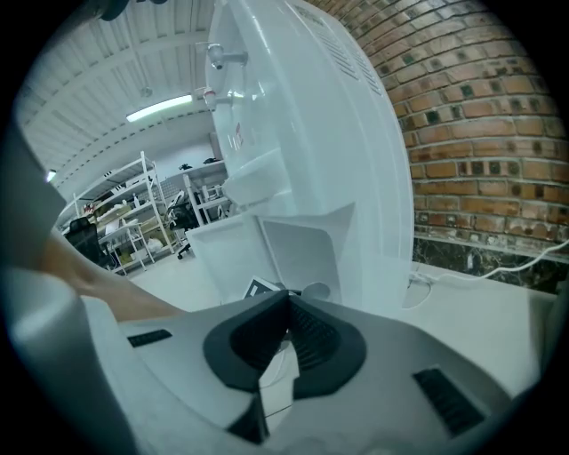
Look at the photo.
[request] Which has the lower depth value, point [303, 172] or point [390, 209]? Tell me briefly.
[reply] From the camera's viewpoint, the closer of point [303, 172] and point [390, 209] is point [303, 172].
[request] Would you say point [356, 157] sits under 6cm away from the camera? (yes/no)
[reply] no
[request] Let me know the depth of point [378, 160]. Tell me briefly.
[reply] From where the picture was taken, point [378, 160] is about 12.0cm away.
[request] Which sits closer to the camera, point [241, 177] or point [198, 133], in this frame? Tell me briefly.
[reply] In the comparison between point [241, 177] and point [198, 133], the closer to the camera is point [241, 177].
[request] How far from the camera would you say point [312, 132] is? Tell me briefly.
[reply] The depth of point [312, 132] is 8.3cm.
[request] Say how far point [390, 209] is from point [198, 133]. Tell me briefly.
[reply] Point [390, 209] and point [198, 133] are 394.9cm apart.
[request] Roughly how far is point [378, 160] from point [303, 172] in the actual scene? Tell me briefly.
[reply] Point [303, 172] lies at a distance from point [378, 160] of about 10.0cm.
